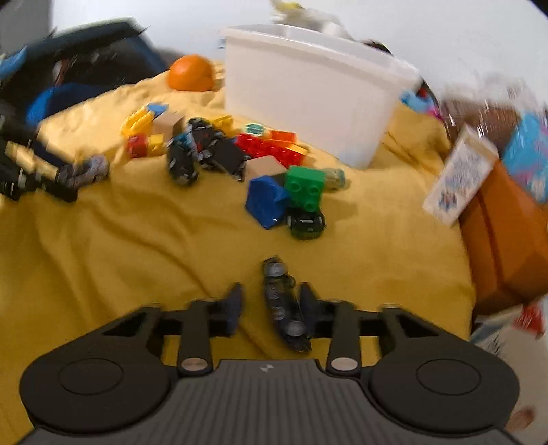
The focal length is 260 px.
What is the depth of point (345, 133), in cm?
28.3
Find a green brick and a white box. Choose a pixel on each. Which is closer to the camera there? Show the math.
Green brick: pixel (305, 182), depth ≈ 19.7 cm
White box: pixel (334, 91), depth ≈ 25.2 cm
Comparison: 19.7 < 25.2
Answer: green brick
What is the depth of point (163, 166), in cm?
24.2
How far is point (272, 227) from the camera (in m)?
0.210
